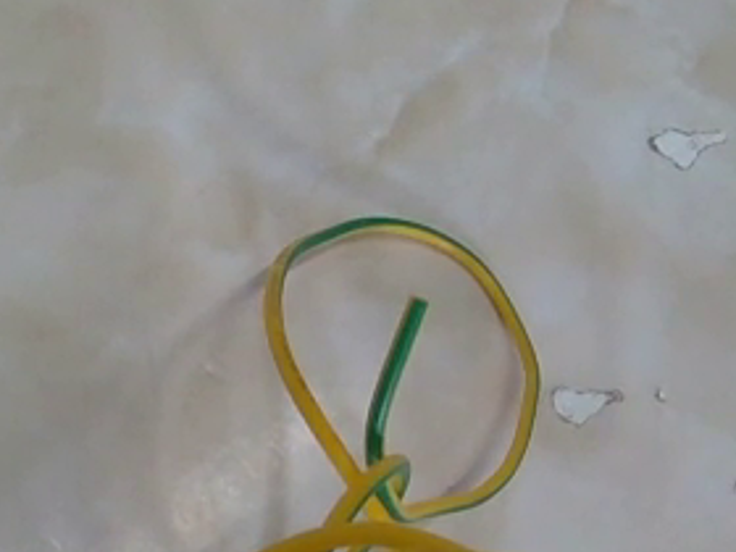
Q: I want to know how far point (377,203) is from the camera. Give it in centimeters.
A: 14.5 cm.
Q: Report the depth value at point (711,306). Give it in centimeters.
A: 16.6 cm.
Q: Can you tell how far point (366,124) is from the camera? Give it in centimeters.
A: 14.9 cm.
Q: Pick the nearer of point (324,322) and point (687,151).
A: Point (324,322).
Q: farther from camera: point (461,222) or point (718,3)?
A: Point (718,3).
